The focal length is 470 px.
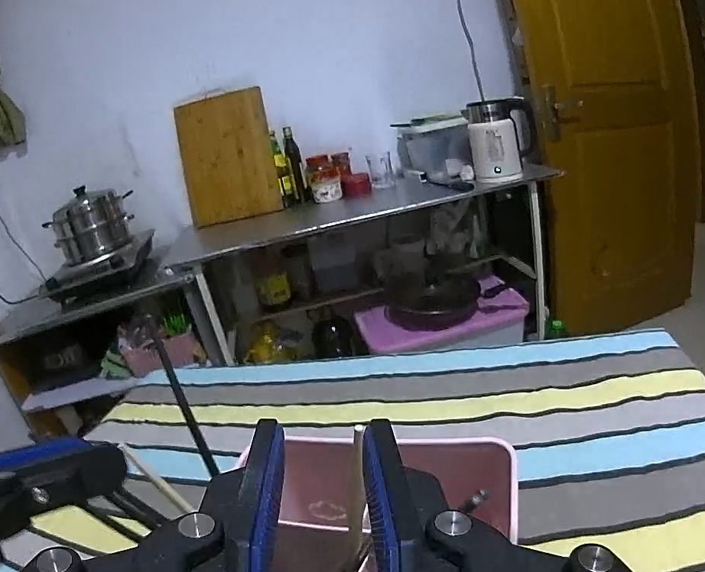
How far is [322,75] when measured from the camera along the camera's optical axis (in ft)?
4.996

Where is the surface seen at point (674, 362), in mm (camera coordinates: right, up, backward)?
(372, -80, -444)

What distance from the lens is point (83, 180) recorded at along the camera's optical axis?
145.5 centimetres

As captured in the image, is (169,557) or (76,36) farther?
(76,36)

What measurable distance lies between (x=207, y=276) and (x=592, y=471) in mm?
1134

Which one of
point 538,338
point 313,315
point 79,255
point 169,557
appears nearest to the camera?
point 169,557

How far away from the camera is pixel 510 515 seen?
0.179m

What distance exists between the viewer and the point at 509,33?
5.198 feet

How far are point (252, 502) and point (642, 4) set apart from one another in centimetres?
197.3

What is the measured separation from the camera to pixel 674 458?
1.012ft

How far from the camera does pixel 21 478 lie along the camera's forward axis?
0.111m

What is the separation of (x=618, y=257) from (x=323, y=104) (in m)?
1.222

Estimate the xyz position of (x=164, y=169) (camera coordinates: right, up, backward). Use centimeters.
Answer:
(-64.8, 41.8, -151.8)

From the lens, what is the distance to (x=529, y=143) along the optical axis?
1.284 meters

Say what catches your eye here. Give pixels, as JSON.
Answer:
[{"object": "pale chopstick", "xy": [359, 477]}]

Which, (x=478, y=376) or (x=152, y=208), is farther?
(x=152, y=208)

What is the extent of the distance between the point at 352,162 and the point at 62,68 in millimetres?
1123

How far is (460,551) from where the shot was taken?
6.8 centimetres
